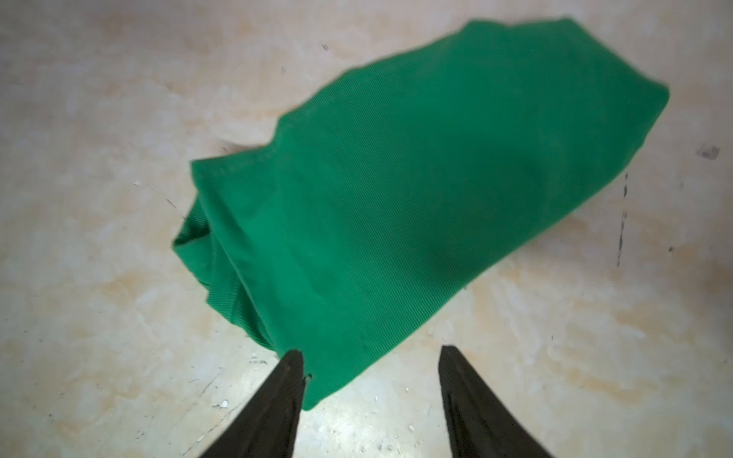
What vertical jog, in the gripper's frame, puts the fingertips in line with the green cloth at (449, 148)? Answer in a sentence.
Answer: The up/down offset of the green cloth at (449, 148) from the tool axis, in the gripper's own frame, is 47mm up.
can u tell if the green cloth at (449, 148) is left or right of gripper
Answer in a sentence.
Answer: With the gripper as reference, the green cloth at (449, 148) sits to the right.
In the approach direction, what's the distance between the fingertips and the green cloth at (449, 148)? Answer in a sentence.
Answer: Along the gripper's pointing direction, the green cloth at (449, 148) lies ahead of the fingertips by 138mm.
